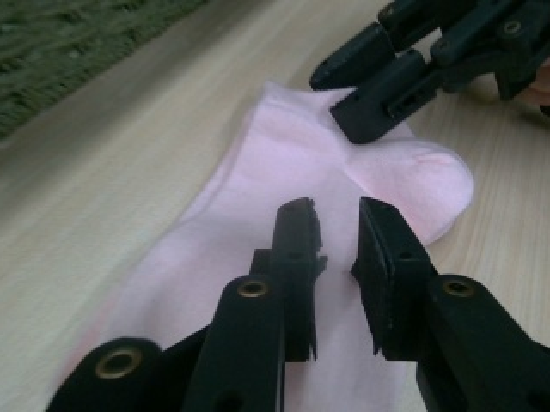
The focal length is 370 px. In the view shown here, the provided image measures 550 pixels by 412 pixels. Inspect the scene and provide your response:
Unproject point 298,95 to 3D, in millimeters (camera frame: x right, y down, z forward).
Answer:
(10, -46, 155)

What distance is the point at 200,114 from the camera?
0.16 metres

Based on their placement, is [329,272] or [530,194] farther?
[530,194]

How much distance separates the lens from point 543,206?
0.18 metres

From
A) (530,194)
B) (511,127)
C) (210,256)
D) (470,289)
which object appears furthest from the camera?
(511,127)

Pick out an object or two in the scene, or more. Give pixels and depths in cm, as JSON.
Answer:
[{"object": "sock", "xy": [279, 172], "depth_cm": 12.8}]

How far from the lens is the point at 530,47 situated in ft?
0.40

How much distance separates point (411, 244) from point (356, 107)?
83 millimetres

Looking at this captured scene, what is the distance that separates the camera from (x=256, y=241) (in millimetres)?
108

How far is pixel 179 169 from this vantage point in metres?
0.14

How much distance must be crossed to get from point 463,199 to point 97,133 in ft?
0.49

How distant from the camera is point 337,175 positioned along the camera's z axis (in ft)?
0.44

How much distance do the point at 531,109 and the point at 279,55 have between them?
0.548 ft

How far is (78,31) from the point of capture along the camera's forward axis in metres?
0.14

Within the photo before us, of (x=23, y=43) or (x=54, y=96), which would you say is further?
(x=54, y=96)

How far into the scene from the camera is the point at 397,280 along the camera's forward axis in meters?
0.07

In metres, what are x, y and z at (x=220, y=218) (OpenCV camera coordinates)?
(-0.015, 0.004, 0.109)

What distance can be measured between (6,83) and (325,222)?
0.11m
